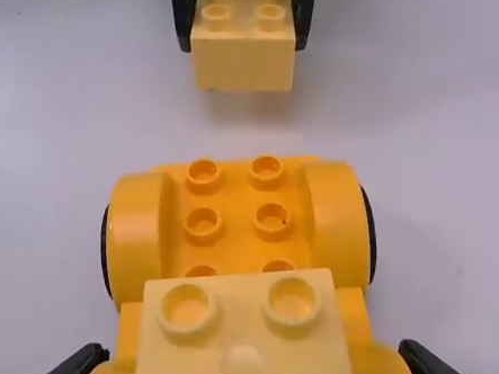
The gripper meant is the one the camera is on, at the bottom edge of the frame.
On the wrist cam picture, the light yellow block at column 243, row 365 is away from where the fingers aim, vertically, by 2.2 centimetres up.
